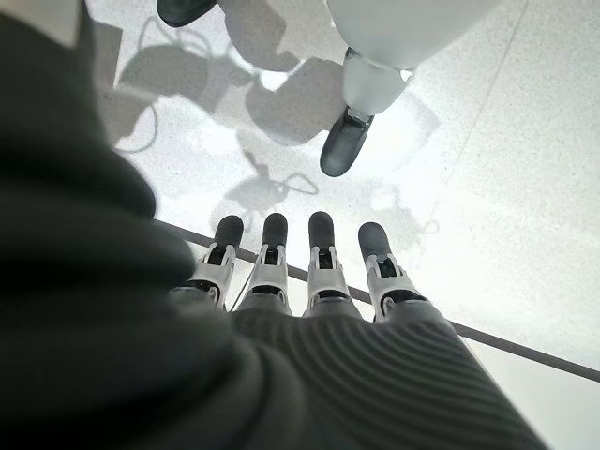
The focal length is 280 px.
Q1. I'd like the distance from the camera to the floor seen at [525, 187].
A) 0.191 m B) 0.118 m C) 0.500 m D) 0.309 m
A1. C

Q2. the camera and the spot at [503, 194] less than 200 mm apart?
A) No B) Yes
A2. A

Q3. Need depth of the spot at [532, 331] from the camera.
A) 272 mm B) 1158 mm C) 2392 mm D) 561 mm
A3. D

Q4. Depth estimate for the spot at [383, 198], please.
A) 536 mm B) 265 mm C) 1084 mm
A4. A

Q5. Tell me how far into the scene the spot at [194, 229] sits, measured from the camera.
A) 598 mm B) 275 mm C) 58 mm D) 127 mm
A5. A

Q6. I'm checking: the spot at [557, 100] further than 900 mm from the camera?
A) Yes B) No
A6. B

